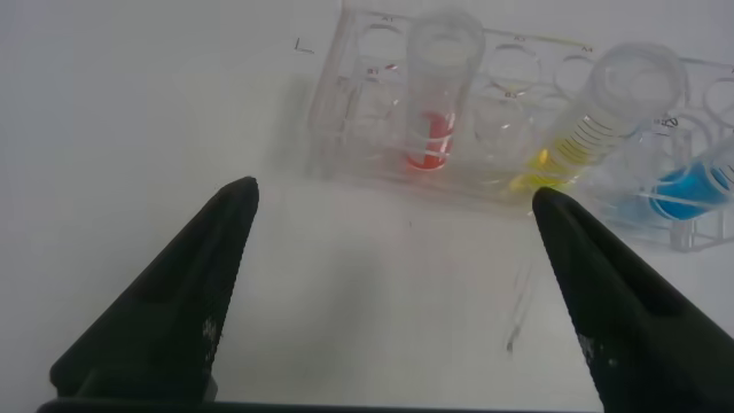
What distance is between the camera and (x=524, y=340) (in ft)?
0.73

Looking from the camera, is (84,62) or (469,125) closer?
(469,125)

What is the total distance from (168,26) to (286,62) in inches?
4.50

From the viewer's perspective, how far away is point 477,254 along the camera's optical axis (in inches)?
9.45

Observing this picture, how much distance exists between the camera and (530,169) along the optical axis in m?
0.23

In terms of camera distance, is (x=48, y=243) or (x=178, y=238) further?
(x=48, y=243)

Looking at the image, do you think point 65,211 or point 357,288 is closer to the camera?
point 357,288

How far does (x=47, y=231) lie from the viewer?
0.873 feet

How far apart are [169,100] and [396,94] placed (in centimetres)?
17.9

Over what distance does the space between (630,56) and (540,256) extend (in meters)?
0.13

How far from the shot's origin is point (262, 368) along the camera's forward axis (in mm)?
228

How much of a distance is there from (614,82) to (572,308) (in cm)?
9.6

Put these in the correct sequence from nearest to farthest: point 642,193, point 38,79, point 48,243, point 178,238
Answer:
point 178,238, point 642,193, point 48,243, point 38,79

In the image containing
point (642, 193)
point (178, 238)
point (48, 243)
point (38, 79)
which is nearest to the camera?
point (178, 238)

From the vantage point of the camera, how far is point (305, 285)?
242mm

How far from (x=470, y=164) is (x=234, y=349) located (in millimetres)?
195

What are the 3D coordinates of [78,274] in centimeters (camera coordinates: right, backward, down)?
(-19.7, -25.5, 4.4)

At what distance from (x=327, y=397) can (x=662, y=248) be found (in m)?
0.23

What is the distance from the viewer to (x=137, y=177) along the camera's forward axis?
274 mm

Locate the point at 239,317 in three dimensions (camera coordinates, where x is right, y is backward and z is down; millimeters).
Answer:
(-80, -239, 68)

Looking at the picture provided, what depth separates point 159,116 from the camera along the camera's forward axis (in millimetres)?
289

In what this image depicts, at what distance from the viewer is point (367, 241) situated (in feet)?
0.81

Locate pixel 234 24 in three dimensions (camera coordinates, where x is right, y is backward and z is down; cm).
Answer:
(-10.9, -31.1, -15.7)
